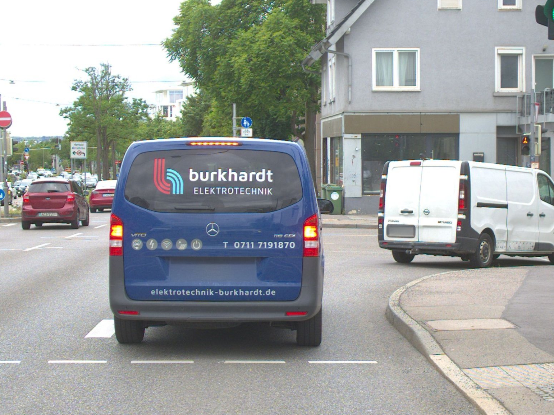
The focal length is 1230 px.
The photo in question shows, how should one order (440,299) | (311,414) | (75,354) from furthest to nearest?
(440,299) → (75,354) → (311,414)

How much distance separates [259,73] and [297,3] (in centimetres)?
420

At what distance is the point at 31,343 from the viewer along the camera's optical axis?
1149cm

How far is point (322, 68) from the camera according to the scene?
58.1m

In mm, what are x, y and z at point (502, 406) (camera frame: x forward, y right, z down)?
(8254, 1509, 1324)

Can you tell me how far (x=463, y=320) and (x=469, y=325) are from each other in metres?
0.32

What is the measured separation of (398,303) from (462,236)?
6832mm

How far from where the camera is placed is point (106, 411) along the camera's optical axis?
813 cm

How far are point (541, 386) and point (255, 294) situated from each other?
239cm

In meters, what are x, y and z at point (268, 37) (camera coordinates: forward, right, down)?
(58.16, -0.39, -7.99)

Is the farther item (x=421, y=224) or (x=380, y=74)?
(x=380, y=74)

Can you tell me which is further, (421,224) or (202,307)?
(421,224)

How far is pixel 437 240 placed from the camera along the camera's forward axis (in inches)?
861

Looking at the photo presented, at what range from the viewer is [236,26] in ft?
200

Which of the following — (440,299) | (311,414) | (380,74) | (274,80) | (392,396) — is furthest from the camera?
(274,80)

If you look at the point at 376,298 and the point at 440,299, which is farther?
the point at 376,298

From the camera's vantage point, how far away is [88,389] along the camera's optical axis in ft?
29.4

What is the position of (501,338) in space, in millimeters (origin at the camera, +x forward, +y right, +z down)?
(11060, 2013, 1169)

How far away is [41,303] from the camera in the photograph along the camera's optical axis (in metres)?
14.8

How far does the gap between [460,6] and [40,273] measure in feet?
89.8

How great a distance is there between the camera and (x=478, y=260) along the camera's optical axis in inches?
863

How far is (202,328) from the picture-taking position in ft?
32.5

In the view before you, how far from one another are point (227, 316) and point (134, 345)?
1236 millimetres
